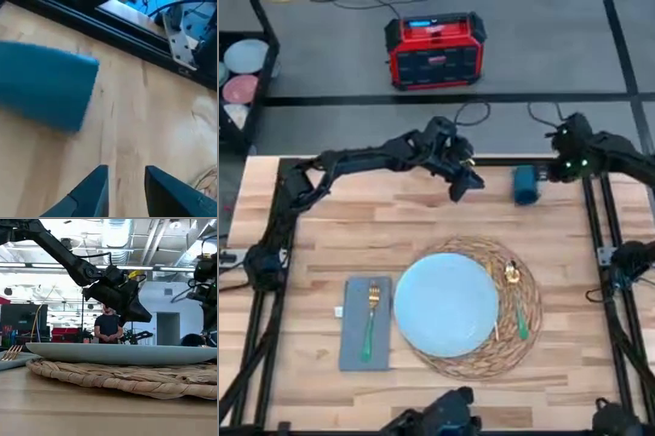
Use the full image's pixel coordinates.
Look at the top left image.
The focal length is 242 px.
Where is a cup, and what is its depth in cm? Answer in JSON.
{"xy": [36, 82], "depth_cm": 20.5}
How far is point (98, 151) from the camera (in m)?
0.26
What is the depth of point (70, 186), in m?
0.23
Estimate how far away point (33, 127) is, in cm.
24.5
